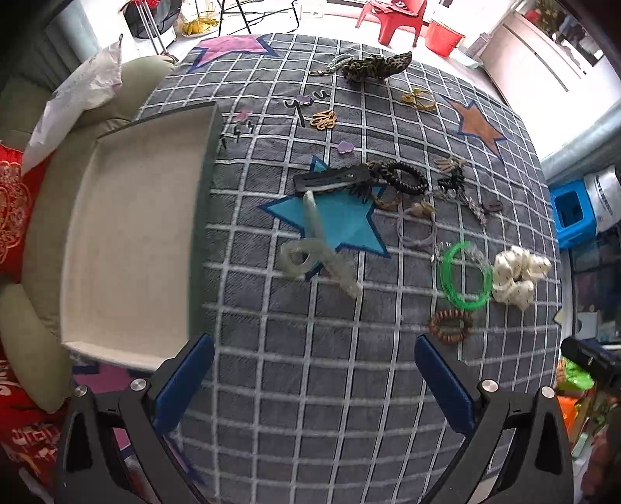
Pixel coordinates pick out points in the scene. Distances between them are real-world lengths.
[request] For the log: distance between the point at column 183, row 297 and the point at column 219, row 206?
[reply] About 0.100 m apart.
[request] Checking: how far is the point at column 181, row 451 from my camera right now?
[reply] 0.177 m.
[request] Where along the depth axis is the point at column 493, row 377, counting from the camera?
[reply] Maybe 0.219 m.
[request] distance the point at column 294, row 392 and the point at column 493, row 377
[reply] Around 0.253 m.
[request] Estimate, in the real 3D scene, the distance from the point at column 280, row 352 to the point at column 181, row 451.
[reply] Roughly 0.178 m.
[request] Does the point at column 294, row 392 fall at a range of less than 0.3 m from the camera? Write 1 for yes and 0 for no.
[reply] 1
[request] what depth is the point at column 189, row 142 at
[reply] Around 0.237 m.
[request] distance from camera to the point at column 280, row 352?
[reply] 0.210 m from the camera.
